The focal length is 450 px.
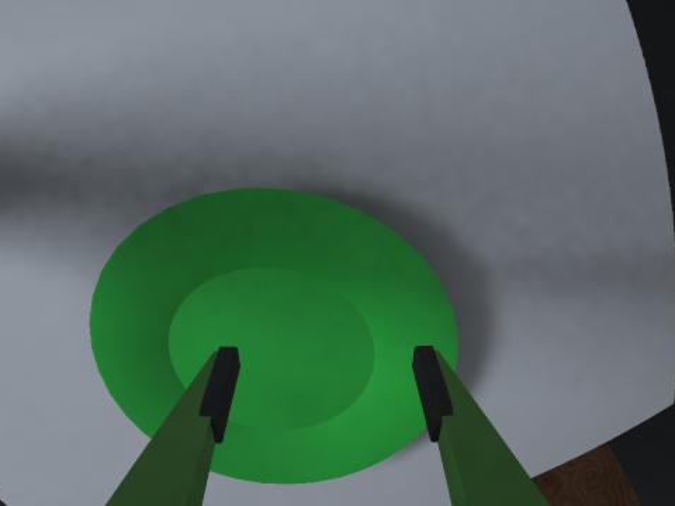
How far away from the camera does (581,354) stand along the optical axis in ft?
0.80

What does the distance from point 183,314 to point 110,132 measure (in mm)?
95

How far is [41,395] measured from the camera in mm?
246

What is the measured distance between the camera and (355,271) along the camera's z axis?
0.663ft

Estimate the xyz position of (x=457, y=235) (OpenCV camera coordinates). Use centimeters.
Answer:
(5.6, -0.8, 20.7)

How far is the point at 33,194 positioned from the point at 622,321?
334 mm

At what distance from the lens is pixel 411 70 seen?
0.17m

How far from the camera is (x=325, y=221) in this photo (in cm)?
18.8

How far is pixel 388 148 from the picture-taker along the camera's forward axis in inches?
7.43

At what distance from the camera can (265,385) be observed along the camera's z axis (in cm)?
23.7

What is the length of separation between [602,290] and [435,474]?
166mm

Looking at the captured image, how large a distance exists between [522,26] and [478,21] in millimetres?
20

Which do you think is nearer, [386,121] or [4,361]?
[386,121]

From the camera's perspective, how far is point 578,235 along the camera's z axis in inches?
8.24

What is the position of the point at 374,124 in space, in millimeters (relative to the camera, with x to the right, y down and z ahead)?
(16, -54, 184)
